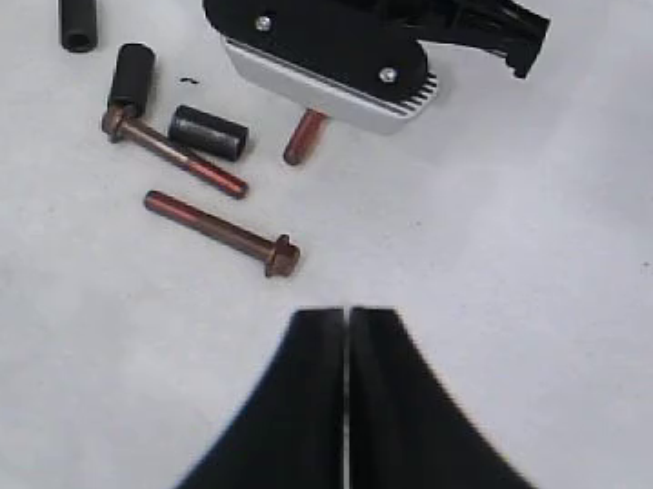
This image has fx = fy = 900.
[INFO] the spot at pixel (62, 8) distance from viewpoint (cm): 43.1
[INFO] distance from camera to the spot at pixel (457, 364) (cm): 38.5
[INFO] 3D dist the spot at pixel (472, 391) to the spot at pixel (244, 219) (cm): 12.3
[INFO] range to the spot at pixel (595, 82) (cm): 45.5
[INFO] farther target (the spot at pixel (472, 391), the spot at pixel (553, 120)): spot at pixel (553, 120)
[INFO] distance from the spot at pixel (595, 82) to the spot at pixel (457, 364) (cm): 17.2
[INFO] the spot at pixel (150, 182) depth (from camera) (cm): 40.9
